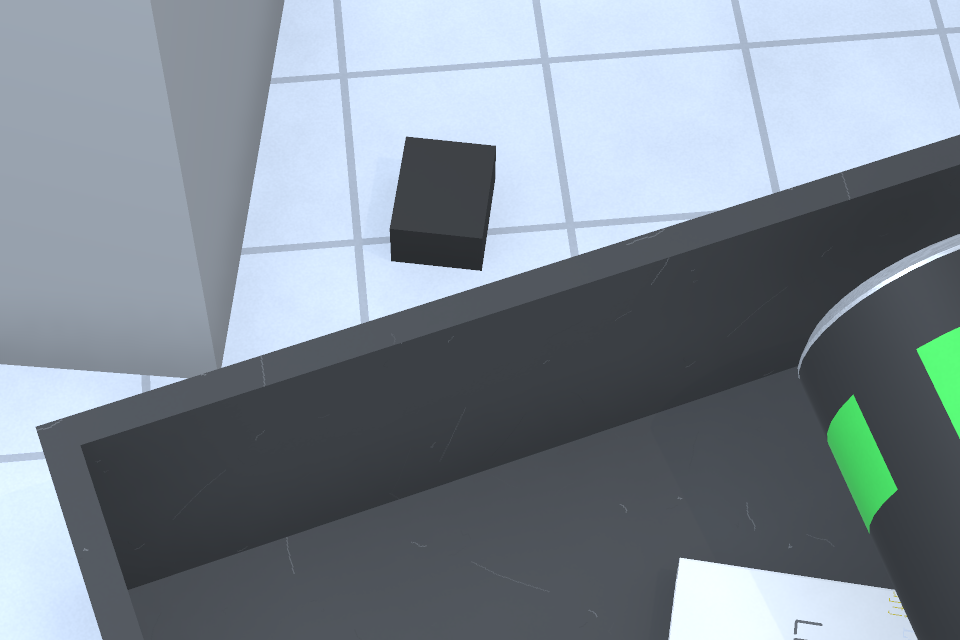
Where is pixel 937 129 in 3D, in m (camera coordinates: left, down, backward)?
(-0.128, -0.053, -0.604)

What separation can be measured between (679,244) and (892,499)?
75 mm

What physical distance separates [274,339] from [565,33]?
0.130 m

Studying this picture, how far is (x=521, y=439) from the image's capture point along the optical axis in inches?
21.05

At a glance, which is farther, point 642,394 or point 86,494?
point 642,394

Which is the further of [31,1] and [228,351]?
[228,351]

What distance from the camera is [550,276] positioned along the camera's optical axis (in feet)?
1.594

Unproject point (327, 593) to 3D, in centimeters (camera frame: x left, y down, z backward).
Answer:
(3.7, 6.6, -52.2)

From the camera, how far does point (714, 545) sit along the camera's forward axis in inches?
20.88

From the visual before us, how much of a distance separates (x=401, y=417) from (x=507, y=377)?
0.087ft

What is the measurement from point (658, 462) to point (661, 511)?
0.014 meters

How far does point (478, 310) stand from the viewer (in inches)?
18.93

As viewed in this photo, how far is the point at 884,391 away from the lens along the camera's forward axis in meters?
0.466

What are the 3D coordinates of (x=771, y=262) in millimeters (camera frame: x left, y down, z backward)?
(-68, -14, -509)

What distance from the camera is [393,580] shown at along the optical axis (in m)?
0.524

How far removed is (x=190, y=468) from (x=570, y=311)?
0.305ft

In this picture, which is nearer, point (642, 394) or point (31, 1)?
point (31, 1)

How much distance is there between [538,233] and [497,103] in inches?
1.80

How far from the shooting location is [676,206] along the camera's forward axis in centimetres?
58.9

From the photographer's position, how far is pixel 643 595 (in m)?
0.523

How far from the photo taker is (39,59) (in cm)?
45.2
